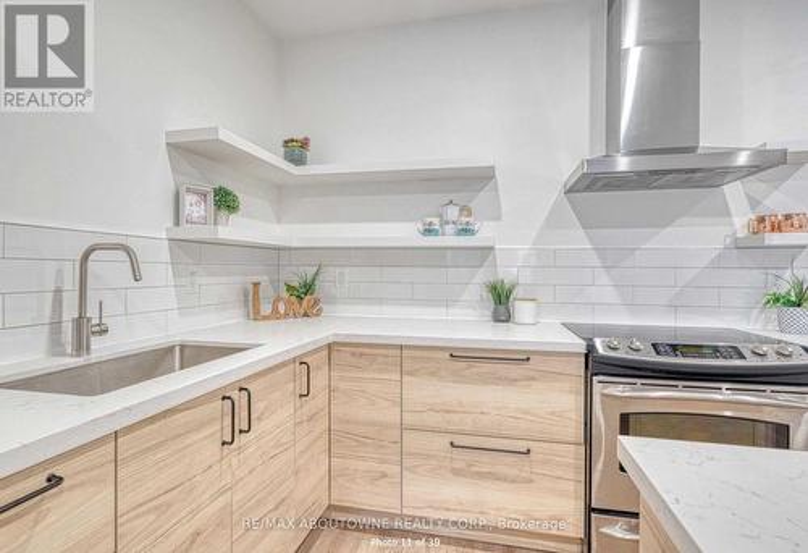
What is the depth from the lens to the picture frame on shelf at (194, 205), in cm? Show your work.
Edges: (196, 185), (196, 225)
Physical size parallel to the image plane ≈ 17.2 cm
Size in pixels = 225 − 185 = 40 px
Focal length ≈ 440 px
Depth = focal length × physical size ÷ size in pixels = 440 × 17.2 ÷ 40 = 189.2 cm
